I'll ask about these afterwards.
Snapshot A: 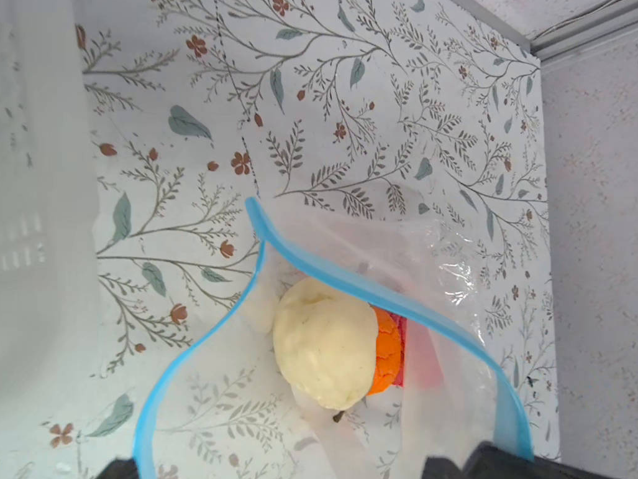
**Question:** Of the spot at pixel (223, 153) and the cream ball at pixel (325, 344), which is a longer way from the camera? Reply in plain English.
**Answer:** Of the spot at pixel (223, 153) and the cream ball at pixel (325, 344), the camera is farther from the spot at pixel (223, 153).

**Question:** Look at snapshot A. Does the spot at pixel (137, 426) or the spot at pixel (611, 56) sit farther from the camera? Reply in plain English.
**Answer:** Of the spot at pixel (137, 426) and the spot at pixel (611, 56), the one farther from the camera is the spot at pixel (611, 56).

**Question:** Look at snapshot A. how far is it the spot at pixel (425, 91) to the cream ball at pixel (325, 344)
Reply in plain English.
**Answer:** The segment joining the spot at pixel (425, 91) and the cream ball at pixel (325, 344) has a length of 31.9 centimeters.

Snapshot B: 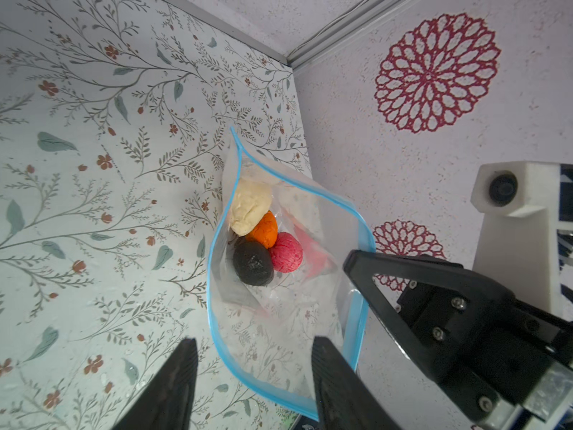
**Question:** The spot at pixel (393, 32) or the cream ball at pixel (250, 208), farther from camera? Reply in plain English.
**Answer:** Checking the spot at pixel (393, 32) against the cream ball at pixel (250, 208), the farther from the camera turns out to be the spot at pixel (393, 32).

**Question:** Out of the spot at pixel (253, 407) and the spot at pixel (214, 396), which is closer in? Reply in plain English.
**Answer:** The spot at pixel (253, 407) and the spot at pixel (214, 396) differ in depth, and the closer of them is the spot at pixel (214, 396).

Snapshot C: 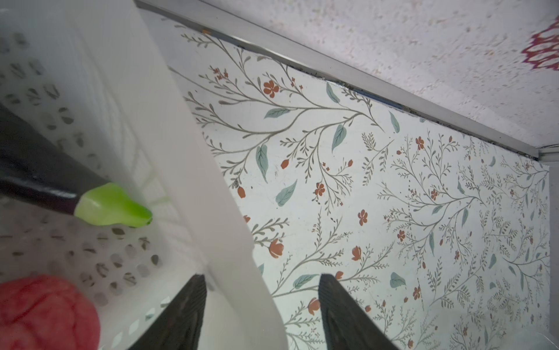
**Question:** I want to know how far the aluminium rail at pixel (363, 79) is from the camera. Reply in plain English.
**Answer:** The aluminium rail at pixel (363, 79) sits 25.0 centimeters from the camera.

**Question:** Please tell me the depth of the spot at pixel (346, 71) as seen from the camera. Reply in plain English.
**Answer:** The camera sees the spot at pixel (346, 71) at a depth of 23.9 centimeters.

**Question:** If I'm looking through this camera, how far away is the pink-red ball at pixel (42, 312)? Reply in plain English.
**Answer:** Seen from the camera, the pink-red ball at pixel (42, 312) lies at a depth of 9.4 centimeters.

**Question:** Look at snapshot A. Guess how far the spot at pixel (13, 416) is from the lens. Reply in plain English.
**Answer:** From the lens, the spot at pixel (13, 416) is about 12.0 centimeters away.

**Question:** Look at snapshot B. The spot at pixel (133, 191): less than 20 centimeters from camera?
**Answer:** Nope.

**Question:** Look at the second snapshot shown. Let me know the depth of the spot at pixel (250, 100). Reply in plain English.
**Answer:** Relative to the camera, the spot at pixel (250, 100) sits at a depth of 48.5 centimeters.

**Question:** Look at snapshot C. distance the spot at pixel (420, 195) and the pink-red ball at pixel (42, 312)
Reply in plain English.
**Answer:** The 3D distance between the spot at pixel (420, 195) and the pink-red ball at pixel (42, 312) comes to 38.2 centimeters.

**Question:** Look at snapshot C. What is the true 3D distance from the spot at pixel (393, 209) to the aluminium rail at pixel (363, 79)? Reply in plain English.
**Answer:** The spot at pixel (393, 209) and the aluminium rail at pixel (363, 79) sit about 16.3 centimeters from each other.

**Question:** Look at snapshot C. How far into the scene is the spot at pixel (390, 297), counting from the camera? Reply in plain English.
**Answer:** Looking through the camera, the spot at pixel (390, 297) is about 24.9 centimeters away.

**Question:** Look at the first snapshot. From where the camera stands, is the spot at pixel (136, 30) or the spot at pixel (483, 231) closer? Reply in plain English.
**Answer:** Between the spot at pixel (136, 30) and the spot at pixel (483, 231), the one closer to the camera is the spot at pixel (136, 30).

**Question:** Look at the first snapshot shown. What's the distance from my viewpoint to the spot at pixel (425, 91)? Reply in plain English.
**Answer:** From where the picture was taken, the spot at pixel (425, 91) is about 45.8 centimeters away.

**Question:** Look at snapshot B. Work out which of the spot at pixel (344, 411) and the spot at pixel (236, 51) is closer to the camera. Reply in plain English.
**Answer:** Looking at the spot at pixel (344, 411) and the spot at pixel (236, 51), the camera sits closer to the spot at pixel (344, 411).

